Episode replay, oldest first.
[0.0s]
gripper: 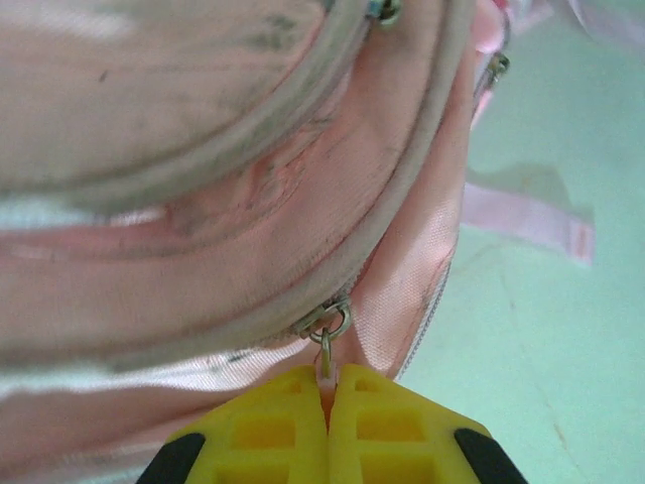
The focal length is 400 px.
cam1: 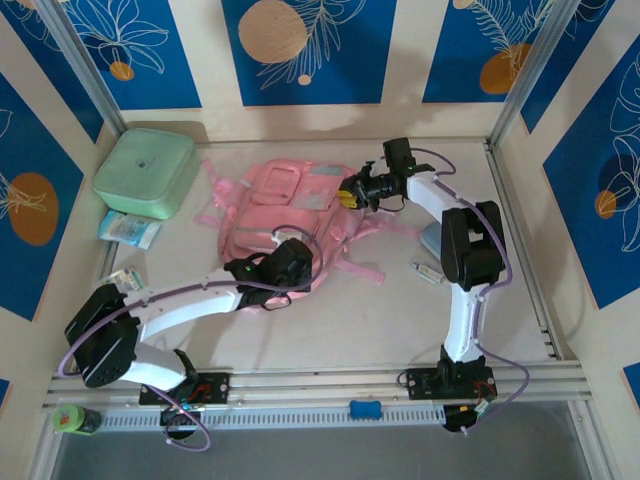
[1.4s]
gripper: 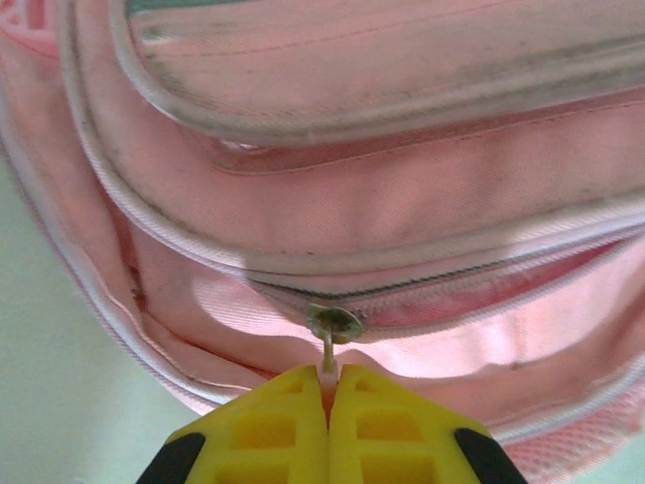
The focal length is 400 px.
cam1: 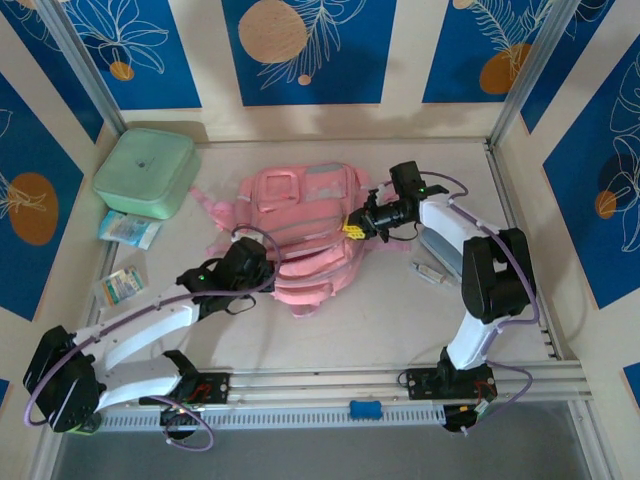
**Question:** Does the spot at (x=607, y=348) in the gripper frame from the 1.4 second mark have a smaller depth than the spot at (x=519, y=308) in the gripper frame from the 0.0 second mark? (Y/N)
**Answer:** Y

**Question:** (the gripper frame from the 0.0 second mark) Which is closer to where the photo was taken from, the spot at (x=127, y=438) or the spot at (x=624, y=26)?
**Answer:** spot at (x=127, y=438)

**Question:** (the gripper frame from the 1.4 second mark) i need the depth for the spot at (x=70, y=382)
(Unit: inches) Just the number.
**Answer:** 7

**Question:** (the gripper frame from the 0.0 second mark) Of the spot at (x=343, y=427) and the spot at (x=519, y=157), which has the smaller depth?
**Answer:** spot at (x=343, y=427)

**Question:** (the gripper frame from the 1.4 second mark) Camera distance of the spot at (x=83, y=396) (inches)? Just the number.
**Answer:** 7

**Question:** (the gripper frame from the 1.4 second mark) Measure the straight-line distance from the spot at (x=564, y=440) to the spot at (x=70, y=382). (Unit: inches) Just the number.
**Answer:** 8

